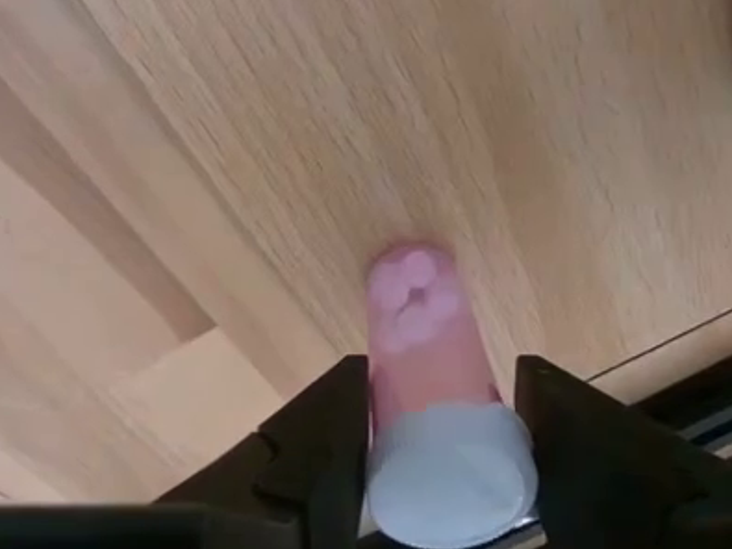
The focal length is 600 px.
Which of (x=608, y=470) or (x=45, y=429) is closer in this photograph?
(x=608, y=470)

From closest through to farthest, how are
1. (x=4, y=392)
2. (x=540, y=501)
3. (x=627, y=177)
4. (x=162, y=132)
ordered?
(x=540, y=501) < (x=627, y=177) < (x=162, y=132) < (x=4, y=392)

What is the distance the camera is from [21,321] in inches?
7.58

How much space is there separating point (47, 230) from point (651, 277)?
0.170 m

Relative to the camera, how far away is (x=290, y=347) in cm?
20.6

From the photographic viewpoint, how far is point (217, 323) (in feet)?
0.652

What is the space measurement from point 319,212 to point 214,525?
104 millimetres

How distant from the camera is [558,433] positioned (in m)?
0.083

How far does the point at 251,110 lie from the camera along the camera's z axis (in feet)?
0.413

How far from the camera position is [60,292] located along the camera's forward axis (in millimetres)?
189

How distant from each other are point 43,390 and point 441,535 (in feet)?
0.545

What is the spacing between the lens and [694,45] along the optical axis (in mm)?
126

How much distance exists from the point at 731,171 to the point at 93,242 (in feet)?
0.573

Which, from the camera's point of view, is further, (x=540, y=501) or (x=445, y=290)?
(x=445, y=290)

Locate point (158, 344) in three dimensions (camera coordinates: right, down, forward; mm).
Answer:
(-68, 23, 201)

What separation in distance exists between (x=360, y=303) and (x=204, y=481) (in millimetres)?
89

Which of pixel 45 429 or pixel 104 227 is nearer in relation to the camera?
pixel 104 227

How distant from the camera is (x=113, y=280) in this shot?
188 mm

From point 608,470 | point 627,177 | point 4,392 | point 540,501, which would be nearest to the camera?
point 608,470

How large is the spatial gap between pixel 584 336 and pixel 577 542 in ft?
0.292

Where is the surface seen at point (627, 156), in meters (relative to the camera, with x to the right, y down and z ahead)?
(0.061, -0.027, 0.136)

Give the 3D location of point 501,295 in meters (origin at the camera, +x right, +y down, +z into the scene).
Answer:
(0.035, 0.005, 0.151)

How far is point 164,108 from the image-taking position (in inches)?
4.90
